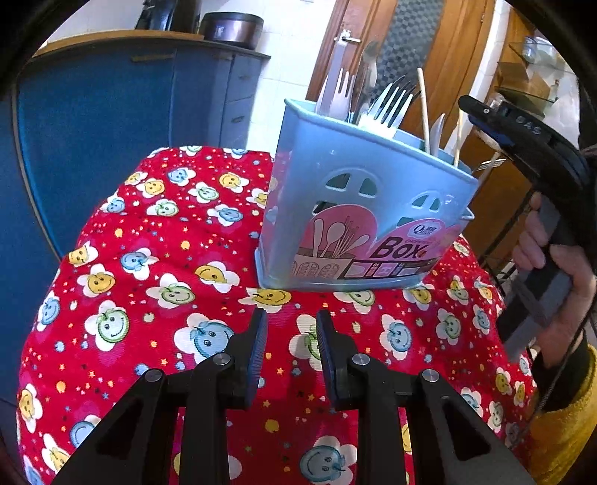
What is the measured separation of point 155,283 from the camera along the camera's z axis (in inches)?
6.54

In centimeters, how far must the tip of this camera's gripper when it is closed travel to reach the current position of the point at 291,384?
4.9

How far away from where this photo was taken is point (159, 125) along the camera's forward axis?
1.641 feet

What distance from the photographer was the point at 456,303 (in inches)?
8.31

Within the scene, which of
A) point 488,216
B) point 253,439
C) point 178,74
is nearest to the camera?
point 253,439

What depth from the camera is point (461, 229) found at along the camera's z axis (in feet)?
0.584

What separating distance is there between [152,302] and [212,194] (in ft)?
0.546

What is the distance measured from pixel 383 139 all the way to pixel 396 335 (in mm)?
153

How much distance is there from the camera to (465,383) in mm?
150

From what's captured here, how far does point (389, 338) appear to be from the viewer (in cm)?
17.1

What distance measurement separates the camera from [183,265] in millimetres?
187

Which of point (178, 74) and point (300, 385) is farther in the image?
point (178, 74)

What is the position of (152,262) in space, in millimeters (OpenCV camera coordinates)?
(-123, 6, 173)

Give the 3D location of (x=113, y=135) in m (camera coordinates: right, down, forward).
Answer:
(-0.413, -0.273, 0.350)

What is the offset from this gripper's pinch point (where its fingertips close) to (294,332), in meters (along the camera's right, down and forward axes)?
(0.000, 0.017, 0.019)

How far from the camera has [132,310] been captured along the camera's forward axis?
12.9 cm

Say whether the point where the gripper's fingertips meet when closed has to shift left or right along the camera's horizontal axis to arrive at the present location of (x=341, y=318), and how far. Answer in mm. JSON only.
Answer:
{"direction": "right", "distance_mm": 36}

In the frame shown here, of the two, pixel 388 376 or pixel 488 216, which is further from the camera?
pixel 488 216

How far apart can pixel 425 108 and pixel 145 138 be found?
642 millimetres

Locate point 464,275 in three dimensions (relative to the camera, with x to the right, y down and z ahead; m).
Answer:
(0.250, 0.029, 0.269)

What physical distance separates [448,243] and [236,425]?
232mm

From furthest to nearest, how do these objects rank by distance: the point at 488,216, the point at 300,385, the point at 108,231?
the point at 488,216
the point at 108,231
the point at 300,385

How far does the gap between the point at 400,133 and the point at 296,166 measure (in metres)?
0.115

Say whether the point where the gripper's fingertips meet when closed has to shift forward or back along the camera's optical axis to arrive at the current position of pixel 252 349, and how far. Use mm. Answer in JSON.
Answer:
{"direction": "back", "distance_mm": 46}

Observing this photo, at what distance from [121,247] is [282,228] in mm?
163

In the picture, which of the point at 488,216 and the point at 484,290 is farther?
the point at 488,216

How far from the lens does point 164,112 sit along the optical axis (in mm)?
492
